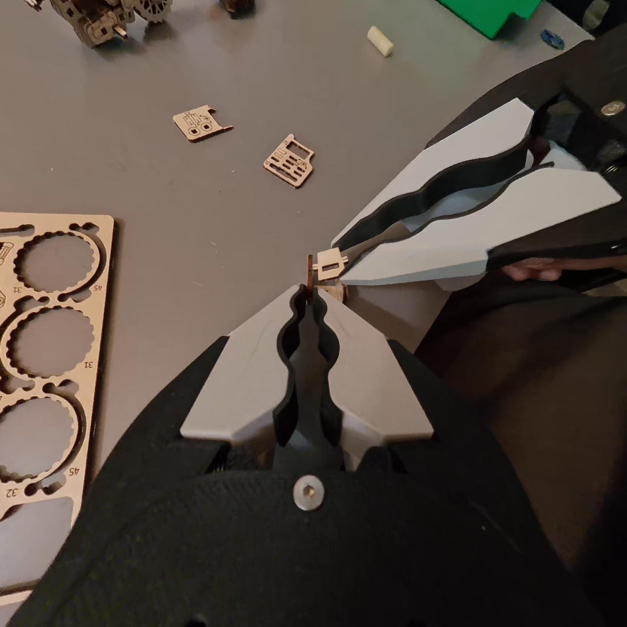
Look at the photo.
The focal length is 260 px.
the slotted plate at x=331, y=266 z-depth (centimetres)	14.5
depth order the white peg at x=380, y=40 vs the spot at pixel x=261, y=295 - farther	white peg at x=380, y=40
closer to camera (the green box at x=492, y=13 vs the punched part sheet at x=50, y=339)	punched part sheet
